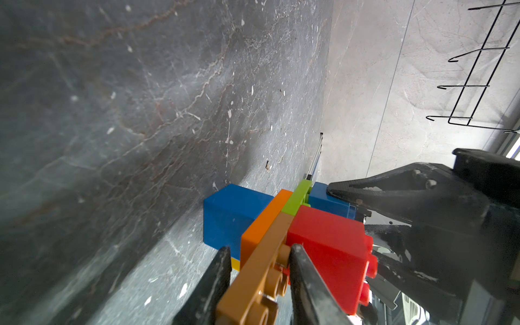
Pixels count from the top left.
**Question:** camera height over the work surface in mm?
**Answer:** The camera is at 75 millimetres.

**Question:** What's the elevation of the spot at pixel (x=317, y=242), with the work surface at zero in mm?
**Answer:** It's 72 millimetres up.

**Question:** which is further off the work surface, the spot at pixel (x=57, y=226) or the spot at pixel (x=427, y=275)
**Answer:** It's the spot at pixel (x=427, y=275).

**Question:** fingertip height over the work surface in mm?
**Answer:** I'd estimate 46 millimetres.

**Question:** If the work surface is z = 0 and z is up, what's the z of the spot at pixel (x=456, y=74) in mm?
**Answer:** Its height is 300 millimetres.

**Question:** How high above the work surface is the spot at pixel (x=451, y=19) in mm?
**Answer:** Its height is 252 millimetres.

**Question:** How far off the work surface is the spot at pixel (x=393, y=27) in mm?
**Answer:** Its height is 140 millimetres.

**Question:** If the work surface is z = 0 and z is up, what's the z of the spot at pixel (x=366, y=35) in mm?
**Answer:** Its height is 83 millimetres.

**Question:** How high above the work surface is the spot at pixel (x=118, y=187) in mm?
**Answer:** Its height is 0 millimetres.

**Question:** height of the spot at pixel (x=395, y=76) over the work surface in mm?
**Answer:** Its height is 174 millimetres.

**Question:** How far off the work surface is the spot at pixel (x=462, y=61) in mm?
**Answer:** Its height is 302 millimetres.

